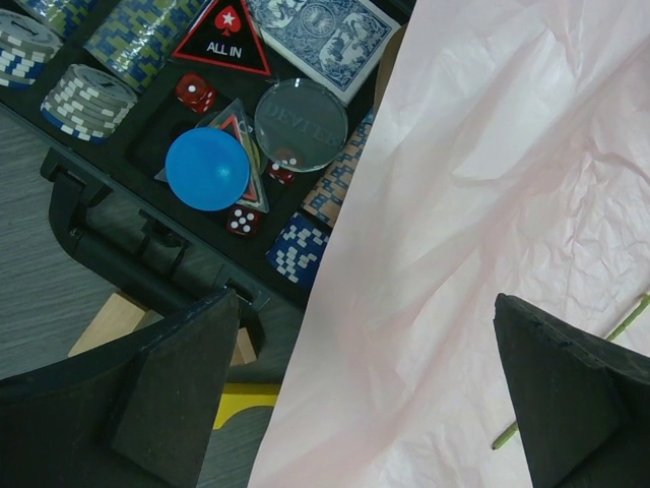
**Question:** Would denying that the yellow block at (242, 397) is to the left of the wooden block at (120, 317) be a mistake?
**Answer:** no

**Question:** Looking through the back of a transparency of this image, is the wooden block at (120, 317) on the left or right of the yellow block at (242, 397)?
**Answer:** right

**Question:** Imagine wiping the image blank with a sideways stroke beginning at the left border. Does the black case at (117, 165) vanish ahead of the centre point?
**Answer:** yes

